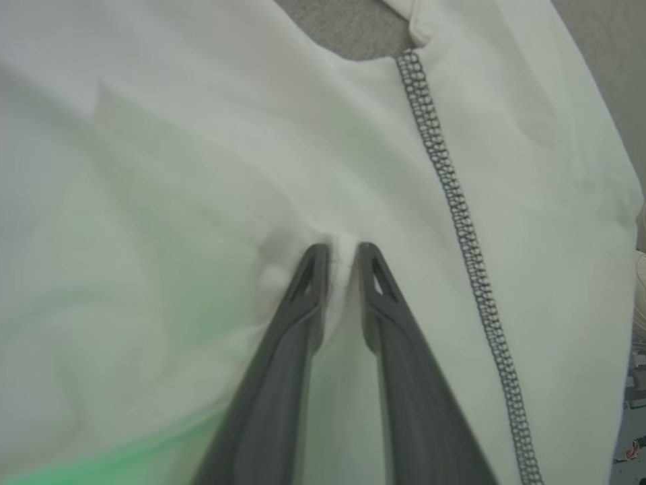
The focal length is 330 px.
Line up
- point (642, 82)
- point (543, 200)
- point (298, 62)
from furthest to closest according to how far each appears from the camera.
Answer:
point (642, 82) > point (543, 200) > point (298, 62)

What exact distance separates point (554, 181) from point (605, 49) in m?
0.101

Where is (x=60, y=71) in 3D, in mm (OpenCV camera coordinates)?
(-73, -48, 89)

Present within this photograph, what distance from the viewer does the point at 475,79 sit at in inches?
4.86

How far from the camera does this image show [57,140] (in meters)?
0.087

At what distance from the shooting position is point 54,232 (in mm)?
86

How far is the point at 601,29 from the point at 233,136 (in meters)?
0.206

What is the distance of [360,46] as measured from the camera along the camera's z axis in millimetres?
119

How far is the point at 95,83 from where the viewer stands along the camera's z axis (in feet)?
0.296

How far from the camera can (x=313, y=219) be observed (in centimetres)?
10.6

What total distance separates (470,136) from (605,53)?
0.395ft

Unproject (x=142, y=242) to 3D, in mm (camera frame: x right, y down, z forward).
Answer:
(-50, 0, 92)

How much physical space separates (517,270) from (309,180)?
0.087 m

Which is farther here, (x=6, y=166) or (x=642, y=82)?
(x=642, y=82)

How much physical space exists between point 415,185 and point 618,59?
0.161m

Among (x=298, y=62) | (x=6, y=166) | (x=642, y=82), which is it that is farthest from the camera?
(x=642, y=82)

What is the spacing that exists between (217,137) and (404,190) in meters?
0.064

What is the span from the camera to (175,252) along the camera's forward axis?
3.79 inches

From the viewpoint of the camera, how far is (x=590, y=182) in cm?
13.9

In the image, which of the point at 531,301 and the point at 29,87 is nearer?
the point at 29,87

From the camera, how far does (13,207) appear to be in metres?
0.083

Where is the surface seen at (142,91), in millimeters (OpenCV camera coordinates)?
(-52, -43, 93)
